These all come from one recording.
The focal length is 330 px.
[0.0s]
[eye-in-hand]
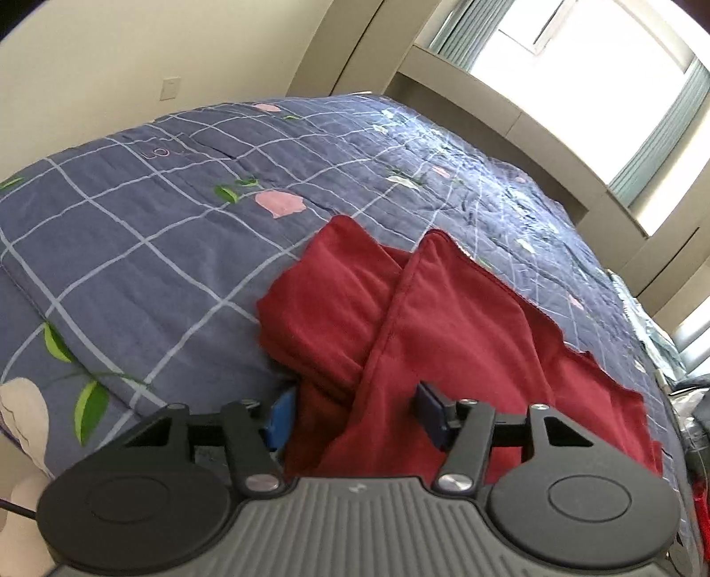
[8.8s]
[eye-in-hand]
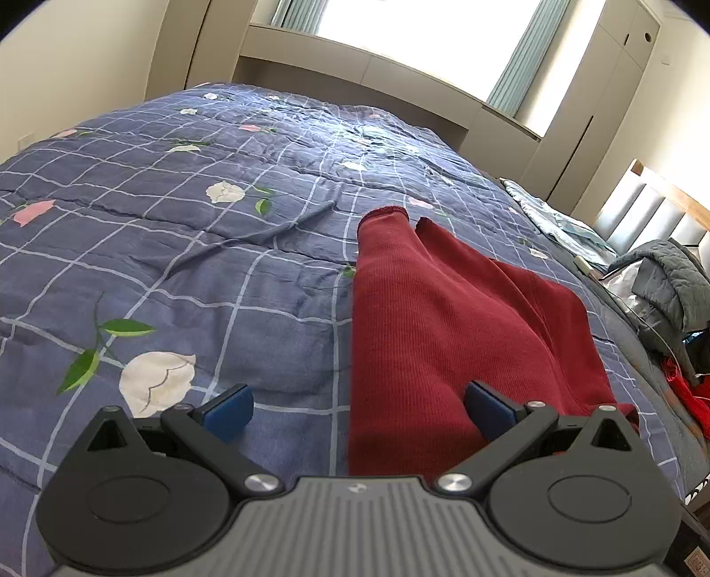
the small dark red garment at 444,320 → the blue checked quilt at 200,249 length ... 0.189 m
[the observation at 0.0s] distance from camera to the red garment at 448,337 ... 0.205 m
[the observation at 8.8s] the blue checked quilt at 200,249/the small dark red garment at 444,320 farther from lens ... the blue checked quilt
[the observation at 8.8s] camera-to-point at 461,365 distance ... 0.155 m
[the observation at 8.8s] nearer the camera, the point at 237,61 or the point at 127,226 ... the point at 127,226
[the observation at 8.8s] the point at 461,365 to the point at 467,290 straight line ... 0.072 m
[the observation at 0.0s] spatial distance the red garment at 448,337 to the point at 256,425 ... 0.145 m
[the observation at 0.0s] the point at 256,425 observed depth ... 0.091 m
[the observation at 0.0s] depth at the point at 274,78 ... 1.434 m
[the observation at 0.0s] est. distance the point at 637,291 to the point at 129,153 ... 2.539 m
